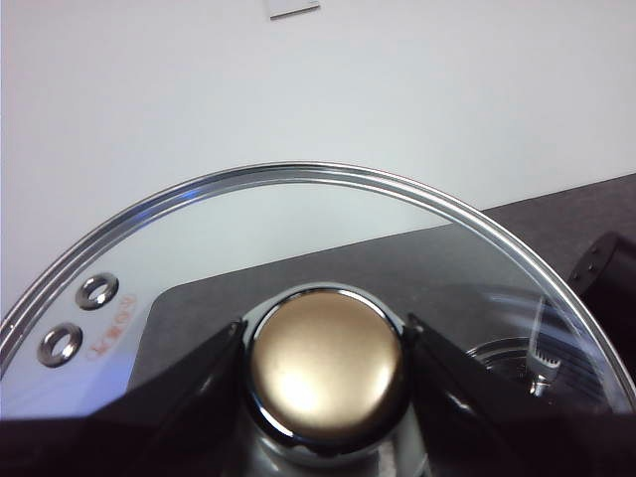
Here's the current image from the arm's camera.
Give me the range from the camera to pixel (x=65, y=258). Looks like 0.202 meters.
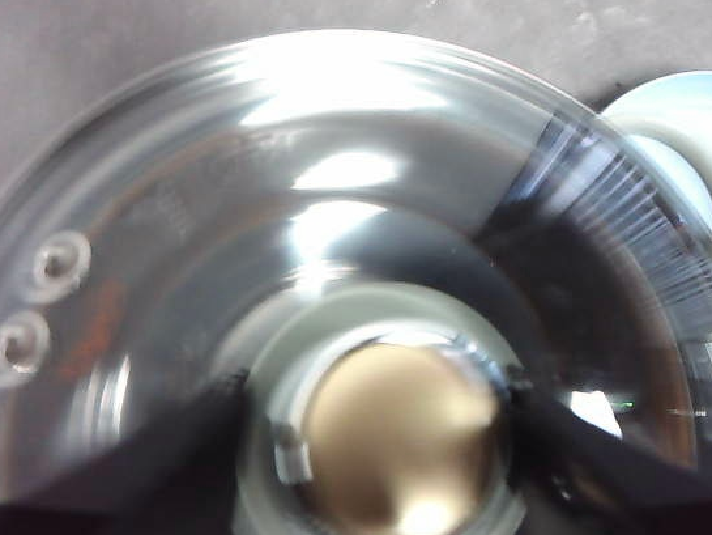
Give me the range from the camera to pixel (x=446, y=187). Looks like 0.199 meters.
